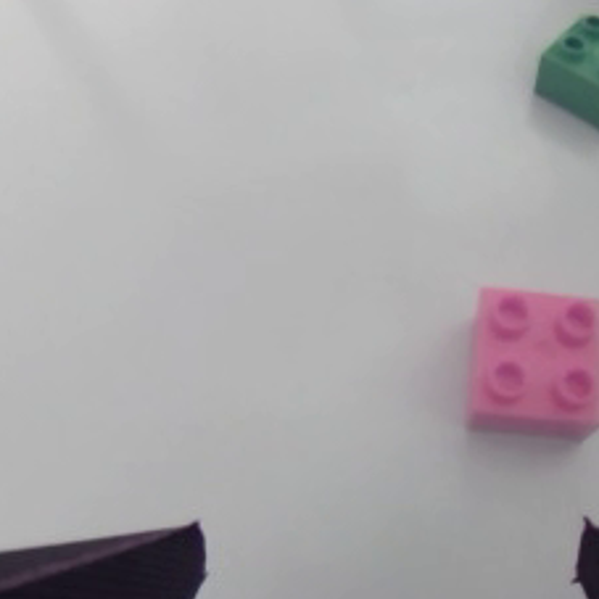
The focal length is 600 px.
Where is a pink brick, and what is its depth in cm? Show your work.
Location: (539, 360)
Opposite edges: (532, 430), (546, 294)
Span in the image = sqrt((546 - 532)^2 + (430 - 294)^2) = 137 px
Real span: about 3.3 cm
Distance from the camera = focal length * real span / span in the image = 600 * 3.3 / 137 = 14.5 cm
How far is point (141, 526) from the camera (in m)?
0.149
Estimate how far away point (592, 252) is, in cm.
16.4
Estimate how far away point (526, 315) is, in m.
0.136
